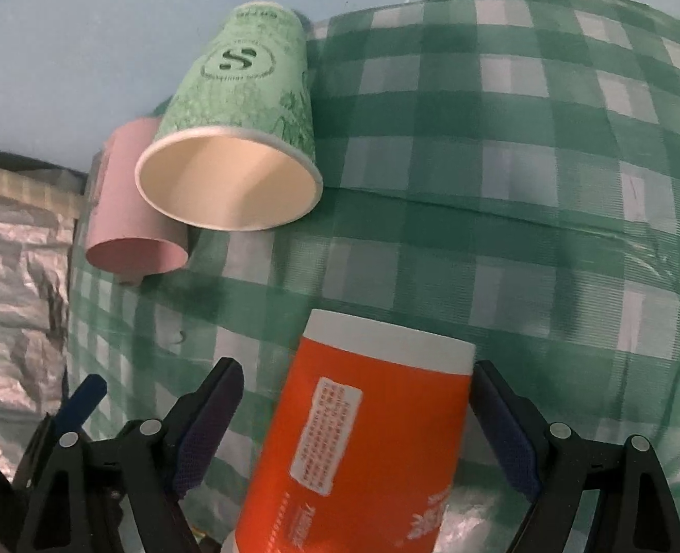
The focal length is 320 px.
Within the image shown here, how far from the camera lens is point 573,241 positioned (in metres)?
0.108

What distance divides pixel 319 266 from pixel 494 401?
0.103m

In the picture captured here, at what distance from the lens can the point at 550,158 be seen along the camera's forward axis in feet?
0.375

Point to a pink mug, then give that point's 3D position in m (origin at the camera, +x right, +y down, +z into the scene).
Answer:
(128, 214), at (-0.120, -0.035, 0.149)

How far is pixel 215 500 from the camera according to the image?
177 mm

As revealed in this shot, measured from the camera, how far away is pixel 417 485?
0.082 m

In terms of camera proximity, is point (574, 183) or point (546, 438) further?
point (574, 183)

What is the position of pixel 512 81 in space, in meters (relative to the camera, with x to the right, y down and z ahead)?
(0.088, -0.101, 0.124)

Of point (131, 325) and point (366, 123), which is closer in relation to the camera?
point (366, 123)

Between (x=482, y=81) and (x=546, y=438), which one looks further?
(x=482, y=81)

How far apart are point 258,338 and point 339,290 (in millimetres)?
56

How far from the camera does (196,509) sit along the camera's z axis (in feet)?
0.610

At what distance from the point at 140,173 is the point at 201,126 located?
4.2cm

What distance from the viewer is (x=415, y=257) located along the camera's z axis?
138 millimetres

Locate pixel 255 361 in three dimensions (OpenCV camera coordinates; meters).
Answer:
(-0.047, 0.047, 0.169)

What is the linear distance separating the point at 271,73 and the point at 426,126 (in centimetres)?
7.9

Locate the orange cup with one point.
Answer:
(361, 461)

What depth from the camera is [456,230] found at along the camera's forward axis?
13.1 cm

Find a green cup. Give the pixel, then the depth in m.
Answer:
(242, 121), 0.099 m

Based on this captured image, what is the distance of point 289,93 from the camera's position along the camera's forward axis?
0.122 m
